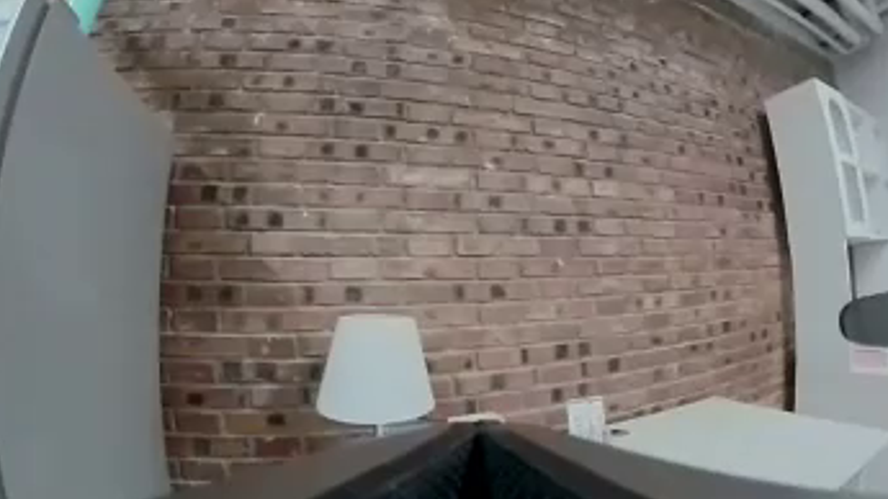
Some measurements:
> I need the width of the lamp at (374, 384). Measure in cm. Answer in a sentence.
In reality, the lamp at (374, 384) is 18 centimetres wide.
> please estimate depth for the lamp at (374, 384)
Measure in cm. Answer in a sentence.
Along the camera's viewing axis, the lamp at (374, 384) is 58 centimetres out.
